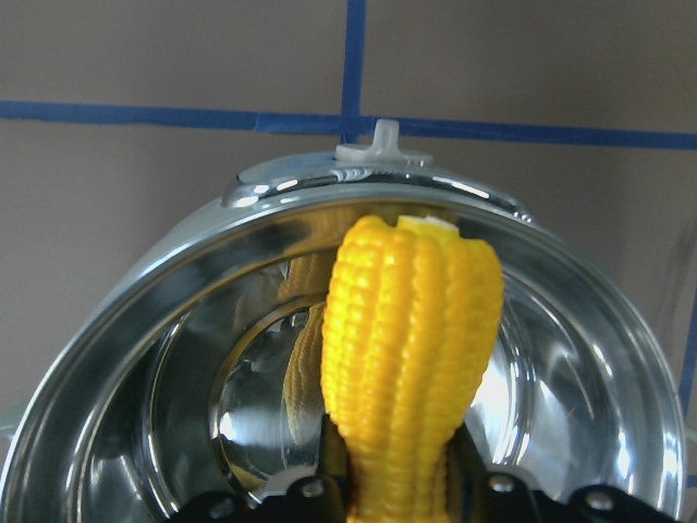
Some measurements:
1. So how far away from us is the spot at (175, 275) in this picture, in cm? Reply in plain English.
The camera is separated from the spot at (175, 275) by 15.1 cm.
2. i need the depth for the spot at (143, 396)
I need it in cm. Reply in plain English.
In this image, the depth of the spot at (143, 396) is roughly 21.6 cm.
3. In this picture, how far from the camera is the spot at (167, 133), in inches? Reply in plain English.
In camera coordinates, the spot at (167, 133) has a depth of 10.4 in.
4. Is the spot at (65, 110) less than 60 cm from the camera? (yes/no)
yes
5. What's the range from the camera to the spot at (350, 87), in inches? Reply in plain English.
Along the camera's viewing axis, the spot at (350, 87) is 10.8 in out.
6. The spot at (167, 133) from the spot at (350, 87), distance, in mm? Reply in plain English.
The straight-line distance between the spot at (167, 133) and the spot at (350, 87) is 100 mm.
